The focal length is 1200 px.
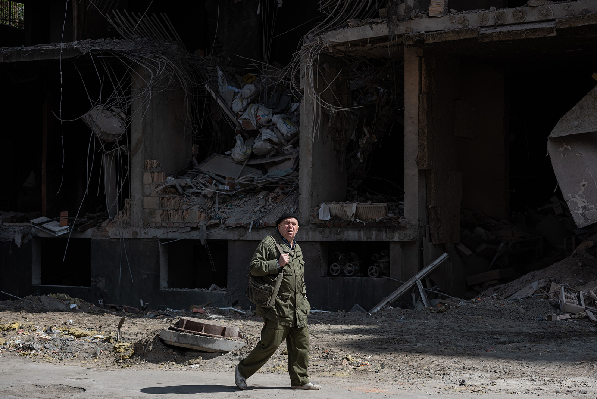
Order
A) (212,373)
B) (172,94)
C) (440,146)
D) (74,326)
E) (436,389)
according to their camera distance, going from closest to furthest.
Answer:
(436,389)
(212,373)
(74,326)
(440,146)
(172,94)

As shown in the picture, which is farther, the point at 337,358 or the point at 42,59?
the point at 42,59

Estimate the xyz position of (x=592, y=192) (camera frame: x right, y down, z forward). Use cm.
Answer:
(423, -10, 1723)

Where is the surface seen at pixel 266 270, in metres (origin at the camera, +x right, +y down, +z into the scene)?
(-0.26, 0.57, 9.59)

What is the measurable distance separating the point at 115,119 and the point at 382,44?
6689 millimetres

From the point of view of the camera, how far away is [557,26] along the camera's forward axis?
16.8m

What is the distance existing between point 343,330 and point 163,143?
955cm

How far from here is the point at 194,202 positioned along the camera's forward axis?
2339 cm

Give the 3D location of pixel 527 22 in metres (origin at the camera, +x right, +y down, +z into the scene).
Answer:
(3.27, -2.53, 17.14)

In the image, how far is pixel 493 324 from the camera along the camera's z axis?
52.7 feet

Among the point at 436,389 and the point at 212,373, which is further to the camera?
the point at 212,373

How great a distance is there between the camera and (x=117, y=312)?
2198 centimetres

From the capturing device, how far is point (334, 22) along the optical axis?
20.3 meters

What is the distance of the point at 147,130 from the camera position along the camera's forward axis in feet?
78.8

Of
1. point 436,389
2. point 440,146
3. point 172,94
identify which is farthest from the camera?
point 172,94

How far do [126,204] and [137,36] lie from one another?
3380 mm

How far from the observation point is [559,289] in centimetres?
1744

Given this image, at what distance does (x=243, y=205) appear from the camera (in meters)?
23.0

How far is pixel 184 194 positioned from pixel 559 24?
9.42m

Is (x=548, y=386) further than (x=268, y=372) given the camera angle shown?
No

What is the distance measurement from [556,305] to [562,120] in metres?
2.75

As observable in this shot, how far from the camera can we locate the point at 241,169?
2386cm

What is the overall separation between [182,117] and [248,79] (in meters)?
1.73
